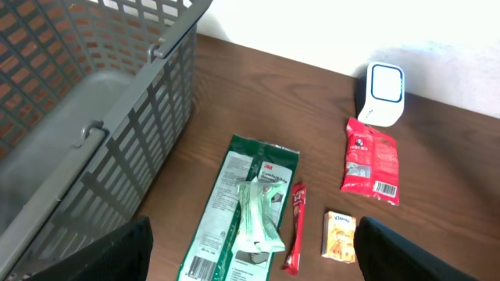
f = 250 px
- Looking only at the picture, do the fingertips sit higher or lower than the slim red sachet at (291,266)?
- higher
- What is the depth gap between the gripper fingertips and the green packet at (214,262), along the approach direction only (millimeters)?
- 199 mm
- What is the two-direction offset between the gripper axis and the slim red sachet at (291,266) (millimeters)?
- right 63 mm; down 283 mm
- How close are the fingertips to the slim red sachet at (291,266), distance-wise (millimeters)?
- 353 mm
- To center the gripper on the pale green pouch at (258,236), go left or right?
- right
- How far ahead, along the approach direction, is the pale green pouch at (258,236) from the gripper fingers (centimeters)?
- 21.4 cm
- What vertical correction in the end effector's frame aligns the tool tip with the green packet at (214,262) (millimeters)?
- down 272 mm
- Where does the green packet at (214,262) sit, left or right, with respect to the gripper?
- left
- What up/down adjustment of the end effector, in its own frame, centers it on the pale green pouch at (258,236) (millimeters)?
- down 232 mm
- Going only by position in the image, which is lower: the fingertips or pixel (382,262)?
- pixel (382,262)
